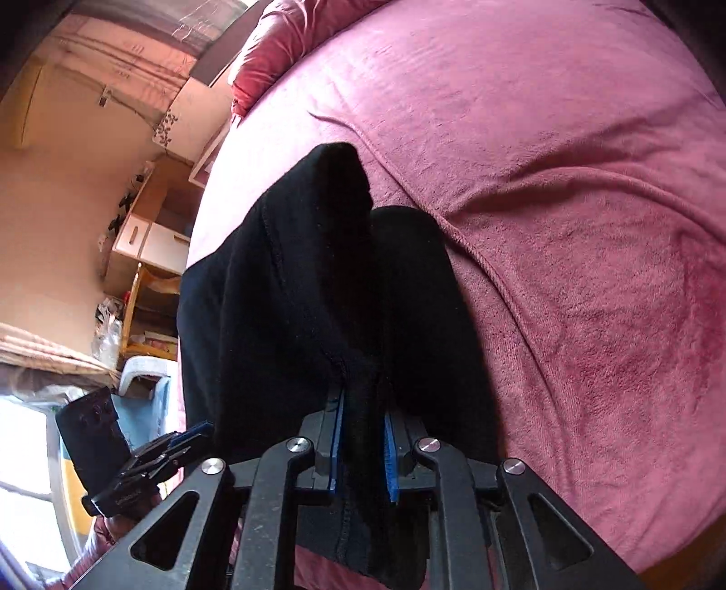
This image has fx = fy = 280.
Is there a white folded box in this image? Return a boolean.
False
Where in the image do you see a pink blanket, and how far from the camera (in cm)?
(x=590, y=226), 11 centimetres
